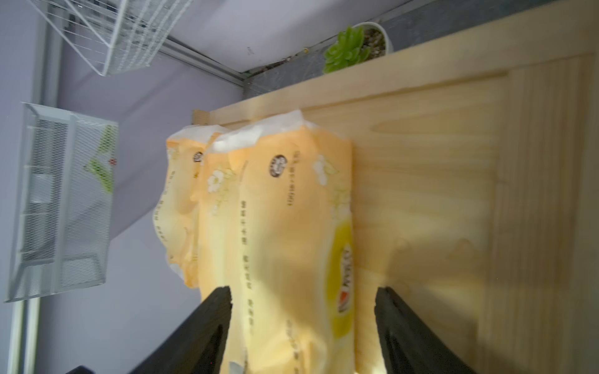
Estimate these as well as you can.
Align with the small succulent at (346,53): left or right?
right

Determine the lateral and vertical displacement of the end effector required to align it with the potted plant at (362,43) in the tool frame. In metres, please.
0.070 m right and 0.113 m up

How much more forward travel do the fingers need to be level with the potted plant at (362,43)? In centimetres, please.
22.6 cm

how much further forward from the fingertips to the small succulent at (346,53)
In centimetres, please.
22.3 cm

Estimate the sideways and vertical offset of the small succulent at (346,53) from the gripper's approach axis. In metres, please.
0.051 m right and 0.103 m up

